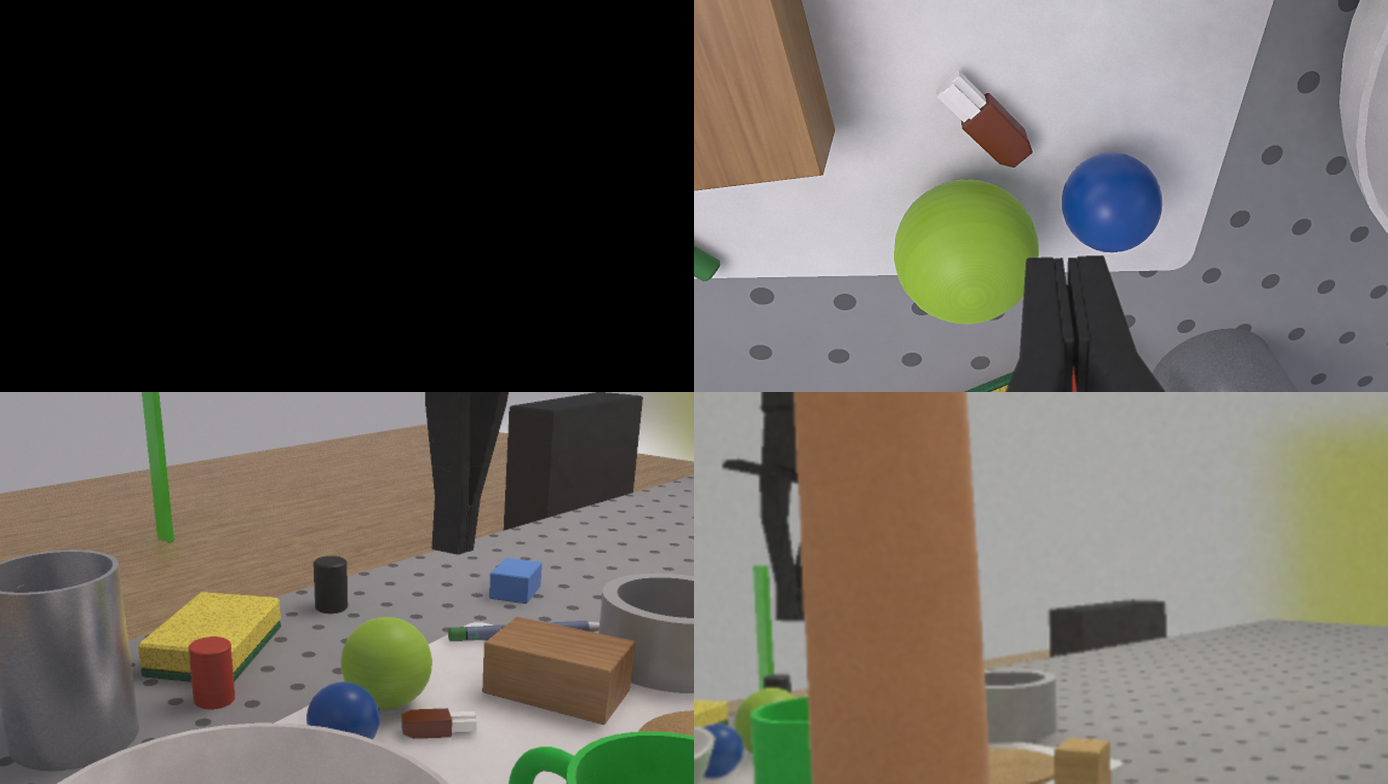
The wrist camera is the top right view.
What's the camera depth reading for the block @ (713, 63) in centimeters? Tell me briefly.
The distance from the camera to the block @ (713, 63) is 17.3 centimetres.
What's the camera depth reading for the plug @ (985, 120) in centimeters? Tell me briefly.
The distance from the camera to the plug @ (985, 120) is 22.4 centimetres.
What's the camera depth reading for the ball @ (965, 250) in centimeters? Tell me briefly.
The distance from the camera to the ball @ (965, 250) is 20.7 centimetres.
